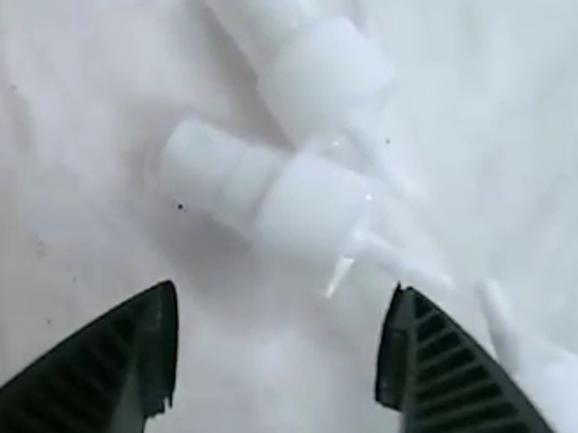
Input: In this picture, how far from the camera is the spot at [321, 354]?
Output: It's roughly 16.9 centimeters from the lens.
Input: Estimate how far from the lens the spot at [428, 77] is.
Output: That's 17.9 centimeters.
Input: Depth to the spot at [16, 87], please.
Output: Somewhere near 16.7 centimeters.
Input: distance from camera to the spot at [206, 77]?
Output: 17.2 centimeters or so.
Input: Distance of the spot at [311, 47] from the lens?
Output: About 15.7 centimeters.
